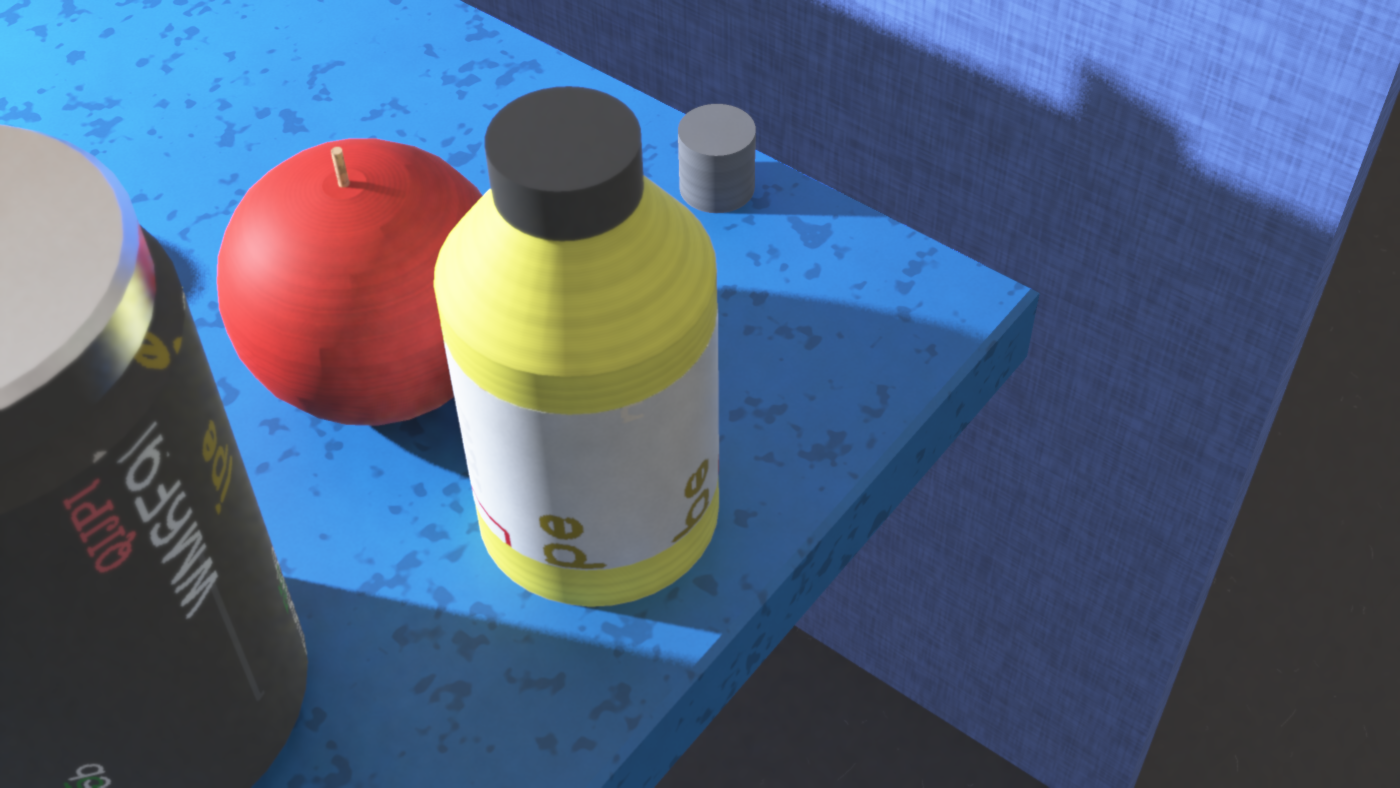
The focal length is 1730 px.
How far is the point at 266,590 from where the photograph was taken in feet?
1.15

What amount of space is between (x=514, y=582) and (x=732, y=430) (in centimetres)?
6.9

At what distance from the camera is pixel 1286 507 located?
54.12 inches

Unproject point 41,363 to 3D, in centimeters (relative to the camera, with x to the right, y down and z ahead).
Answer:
(-10.1, -0.5, 26.6)

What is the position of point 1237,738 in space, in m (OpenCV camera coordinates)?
(0.387, 0.248, 1.243)

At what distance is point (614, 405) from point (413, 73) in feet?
0.71

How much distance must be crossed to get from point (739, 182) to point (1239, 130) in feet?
1.19

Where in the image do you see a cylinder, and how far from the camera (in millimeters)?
(716, 158), 469 millimeters

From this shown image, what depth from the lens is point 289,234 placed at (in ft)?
1.29

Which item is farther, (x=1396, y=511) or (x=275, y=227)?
(x=1396, y=511)

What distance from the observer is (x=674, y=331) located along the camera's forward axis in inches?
13.53

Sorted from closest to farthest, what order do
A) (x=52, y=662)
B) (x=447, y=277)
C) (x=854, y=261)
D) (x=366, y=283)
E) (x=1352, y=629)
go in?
(x=52, y=662) < (x=447, y=277) < (x=366, y=283) < (x=854, y=261) < (x=1352, y=629)

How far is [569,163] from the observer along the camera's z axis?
32.5 centimetres

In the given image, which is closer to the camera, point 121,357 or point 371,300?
point 121,357

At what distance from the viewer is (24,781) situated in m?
0.33

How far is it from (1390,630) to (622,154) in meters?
1.13

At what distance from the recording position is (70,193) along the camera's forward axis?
29.0 cm

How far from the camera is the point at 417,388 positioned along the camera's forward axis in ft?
1.33
